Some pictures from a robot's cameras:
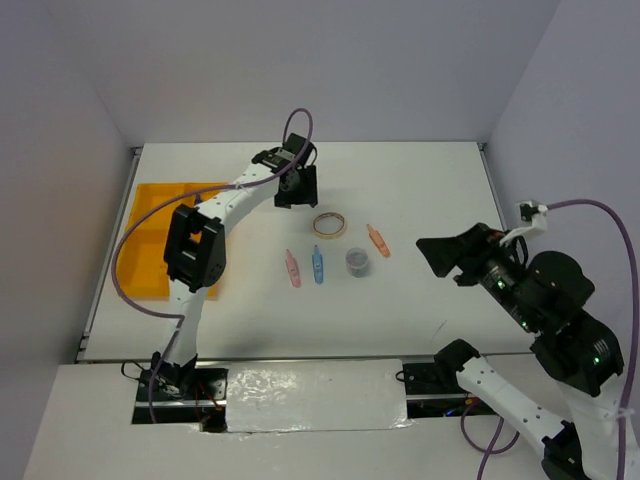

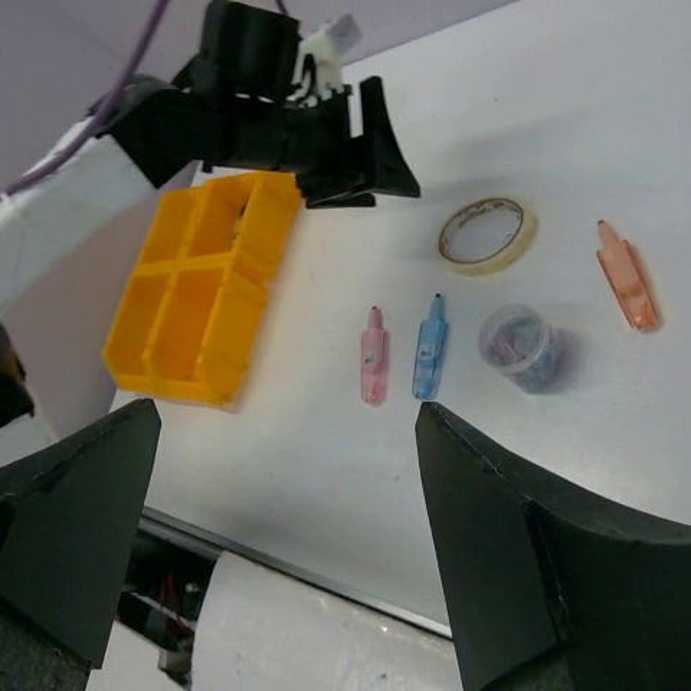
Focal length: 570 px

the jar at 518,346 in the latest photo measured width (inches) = 3
